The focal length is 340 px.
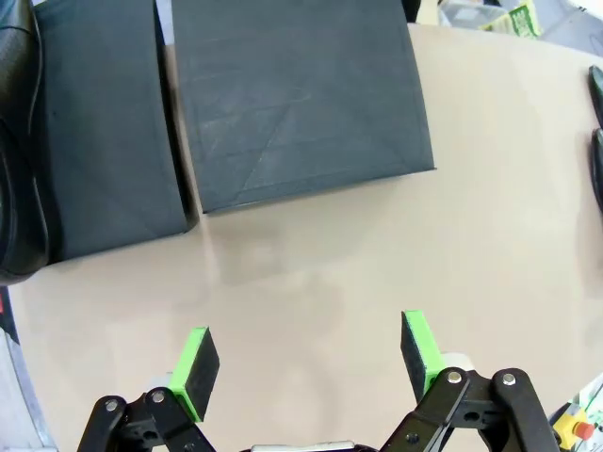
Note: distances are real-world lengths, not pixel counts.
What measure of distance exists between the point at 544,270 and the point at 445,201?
189 mm

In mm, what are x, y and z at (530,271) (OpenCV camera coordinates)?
(300, 53, 379)

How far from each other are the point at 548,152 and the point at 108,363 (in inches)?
24.68

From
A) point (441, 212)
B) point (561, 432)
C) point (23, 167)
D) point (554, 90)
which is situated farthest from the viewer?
point (561, 432)

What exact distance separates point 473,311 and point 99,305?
0.413 m

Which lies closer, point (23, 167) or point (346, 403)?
point (23, 167)

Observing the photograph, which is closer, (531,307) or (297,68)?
(297,68)

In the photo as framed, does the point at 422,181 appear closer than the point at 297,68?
No

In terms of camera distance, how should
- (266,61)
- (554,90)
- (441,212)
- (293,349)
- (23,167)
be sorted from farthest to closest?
(554,90)
(441,212)
(293,349)
(266,61)
(23,167)

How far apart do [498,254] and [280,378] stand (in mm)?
293

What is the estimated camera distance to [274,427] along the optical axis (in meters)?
0.316

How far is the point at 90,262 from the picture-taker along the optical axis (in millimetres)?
305

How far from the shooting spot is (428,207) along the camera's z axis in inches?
14.28

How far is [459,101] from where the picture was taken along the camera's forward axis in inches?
15.12

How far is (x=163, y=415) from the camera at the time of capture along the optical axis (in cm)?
8.3

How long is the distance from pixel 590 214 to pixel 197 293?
0.577 meters

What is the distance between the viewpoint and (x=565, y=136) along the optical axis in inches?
16.30

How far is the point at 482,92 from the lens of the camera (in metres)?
0.392

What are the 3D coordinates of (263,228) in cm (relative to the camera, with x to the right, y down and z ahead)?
(-3.9, -0.3, 33.4)

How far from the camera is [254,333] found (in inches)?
12.73

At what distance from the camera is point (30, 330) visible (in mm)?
284

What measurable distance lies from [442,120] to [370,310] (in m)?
0.240

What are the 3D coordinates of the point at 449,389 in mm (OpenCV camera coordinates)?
(42, 45, 84)
